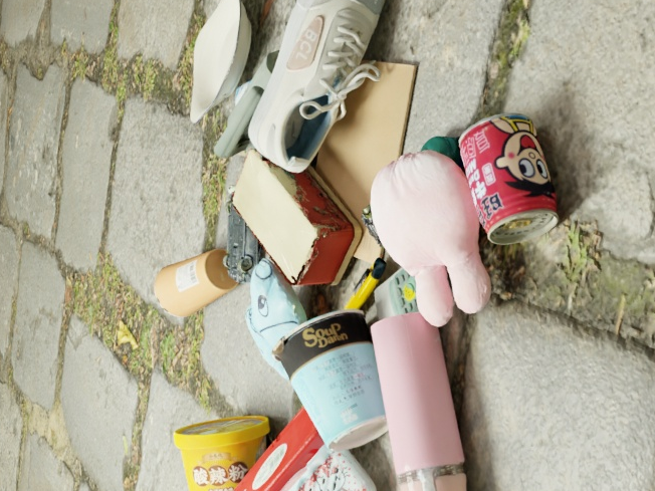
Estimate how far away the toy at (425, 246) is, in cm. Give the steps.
Opposite edges: (399, 157), (449, 321)
Physical size ≈ 15.7 cm
Size in pixels = √((449 - 399)² + (321 - 157)²) = 171 px
Focal length ≈ 920 px
Distance from the camera = focal length · physical size / size in pixels = 920 · 15.7 / 171 = 84.5 cm
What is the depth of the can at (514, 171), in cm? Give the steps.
Opposite edges: (490, 116), (528, 240)
Physical size ≈ 11.0 cm
Size in pixels = √((528 - 490)² + (240 - 116)²) = 130 px
Distance from the camera = focal length · physical size / size in pixels = 920 · 11.0 / 130 = 77.8 cm
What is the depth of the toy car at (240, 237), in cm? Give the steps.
Opposite edges: (233, 192), (229, 275)
Physical size ≈ 10.8 cm
Size in pixels = √((233 - 229)² + (275 - 192)²) = 83 px
Distance from the camera = focal length · physical size / size in pixels = 920 · 10.8 / 83 = 119.7 cm
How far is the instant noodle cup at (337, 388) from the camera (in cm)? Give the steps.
Opposite edges: (314, 317), (367, 443)
Physical size ≈ 14.2 cm
Size in pixels = √((367 - 314)² + (443 - 317)²) = 137 px
Distance from the camera = focal length · physical size / size in pixels = 920 · 14.2 / 137 = 95.4 cm
